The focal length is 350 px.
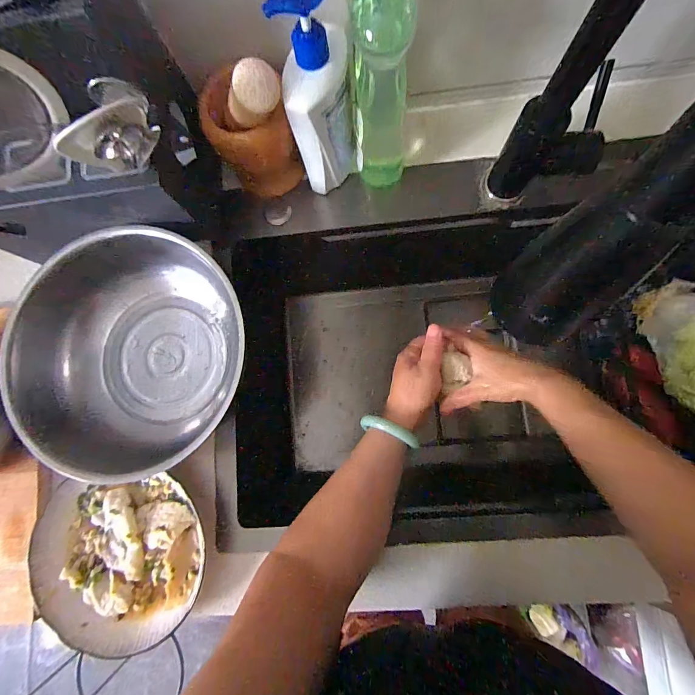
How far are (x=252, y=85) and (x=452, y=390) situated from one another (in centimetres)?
35.4

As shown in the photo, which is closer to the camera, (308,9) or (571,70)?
(308,9)

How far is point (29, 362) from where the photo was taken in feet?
1.210

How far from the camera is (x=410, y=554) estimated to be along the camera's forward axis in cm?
38.4

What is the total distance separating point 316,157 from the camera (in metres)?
0.373

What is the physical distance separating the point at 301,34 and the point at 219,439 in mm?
404

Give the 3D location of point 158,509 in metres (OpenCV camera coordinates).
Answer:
(-0.207, 0.177, 0.379)

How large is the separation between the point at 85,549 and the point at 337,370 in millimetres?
404

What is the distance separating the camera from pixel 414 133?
43.1 centimetres

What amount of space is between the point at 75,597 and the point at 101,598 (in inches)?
1.17

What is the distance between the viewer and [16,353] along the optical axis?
14.26 inches

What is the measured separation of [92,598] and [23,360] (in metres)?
0.263

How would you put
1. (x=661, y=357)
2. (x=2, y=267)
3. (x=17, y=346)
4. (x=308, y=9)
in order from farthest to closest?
1. (x=2, y=267)
2. (x=661, y=357)
3. (x=17, y=346)
4. (x=308, y=9)

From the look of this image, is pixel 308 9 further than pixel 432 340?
No

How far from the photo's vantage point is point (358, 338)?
2.044ft

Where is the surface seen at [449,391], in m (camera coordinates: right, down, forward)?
(0.119, 0.051, 0.402)

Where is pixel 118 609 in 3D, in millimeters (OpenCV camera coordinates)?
(-243, 278, 368)

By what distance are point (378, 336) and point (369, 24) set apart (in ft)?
1.391

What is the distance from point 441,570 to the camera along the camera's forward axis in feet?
1.226

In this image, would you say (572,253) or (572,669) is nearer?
(572,669)

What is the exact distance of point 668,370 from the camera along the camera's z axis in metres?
0.416

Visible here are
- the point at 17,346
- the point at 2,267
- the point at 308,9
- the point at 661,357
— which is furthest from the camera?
the point at 2,267

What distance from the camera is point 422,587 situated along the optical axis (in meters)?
0.368
